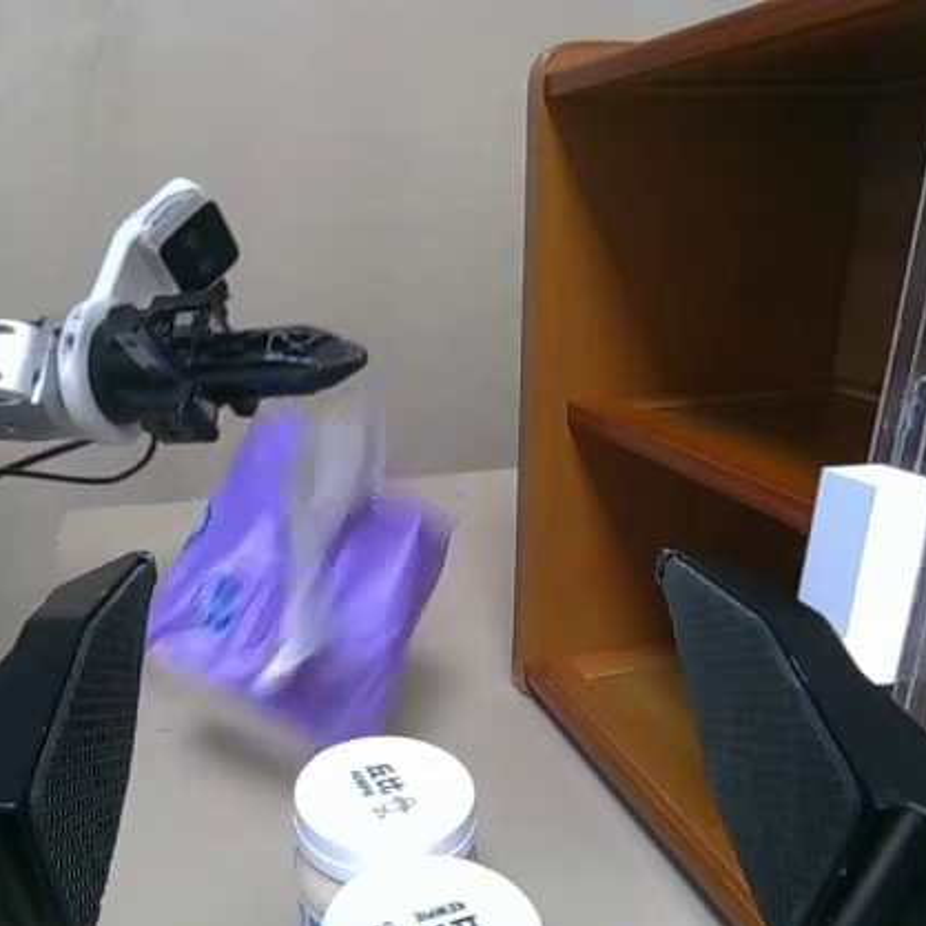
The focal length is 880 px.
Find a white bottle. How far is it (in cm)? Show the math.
Location: (382, 798)
Edge pixels: (298, 866), (458, 764)
Size in pixels = sqrt((458 - 298)**2 + (866 - 764)**2) = 190 px
Physical size ~ 5.7 cm
Depth = focal length * physical size / size in pixels = 880 * 5.7 / 190 = 26.4 cm
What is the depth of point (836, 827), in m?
0.07
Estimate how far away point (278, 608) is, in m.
0.36
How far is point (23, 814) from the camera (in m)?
0.07
